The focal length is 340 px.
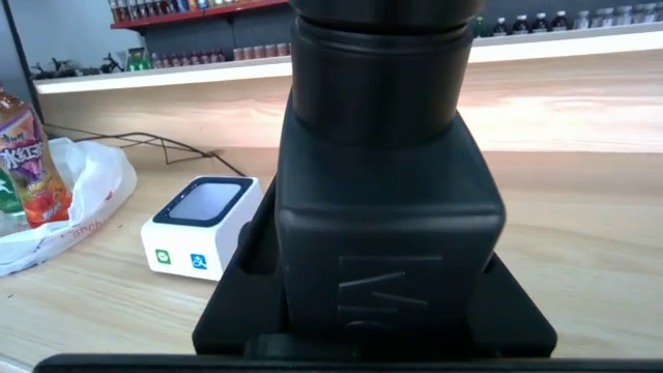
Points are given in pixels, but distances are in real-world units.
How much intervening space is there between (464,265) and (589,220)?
1.320ft

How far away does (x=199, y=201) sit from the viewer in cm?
38.5

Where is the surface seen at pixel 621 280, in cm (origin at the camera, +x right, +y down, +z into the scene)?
(24.6, 7.7, 29.6)

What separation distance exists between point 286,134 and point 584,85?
1.806 ft

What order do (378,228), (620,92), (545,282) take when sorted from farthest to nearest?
(620,92), (545,282), (378,228)

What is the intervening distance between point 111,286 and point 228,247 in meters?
0.141

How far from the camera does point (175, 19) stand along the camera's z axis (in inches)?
72.37

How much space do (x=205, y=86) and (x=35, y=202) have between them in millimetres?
349

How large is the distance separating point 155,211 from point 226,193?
7.29 inches

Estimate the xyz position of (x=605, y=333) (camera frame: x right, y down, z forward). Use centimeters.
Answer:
(20.0, 10.5, 25.4)

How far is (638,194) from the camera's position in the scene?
405 millimetres

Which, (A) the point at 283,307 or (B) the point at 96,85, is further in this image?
(B) the point at 96,85

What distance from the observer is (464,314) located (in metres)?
0.072

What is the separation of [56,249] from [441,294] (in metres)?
0.518

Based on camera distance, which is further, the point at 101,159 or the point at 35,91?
the point at 35,91

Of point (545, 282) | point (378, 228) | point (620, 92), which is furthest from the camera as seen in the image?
point (620, 92)

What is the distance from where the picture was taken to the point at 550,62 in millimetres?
470

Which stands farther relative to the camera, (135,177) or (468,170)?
(135,177)

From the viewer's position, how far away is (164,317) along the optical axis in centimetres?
31.7

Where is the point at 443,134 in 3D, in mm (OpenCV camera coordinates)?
(22, -11, 68)

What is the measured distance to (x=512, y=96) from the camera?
50.6cm

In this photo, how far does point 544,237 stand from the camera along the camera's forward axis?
0.354 m

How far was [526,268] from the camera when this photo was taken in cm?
31.8
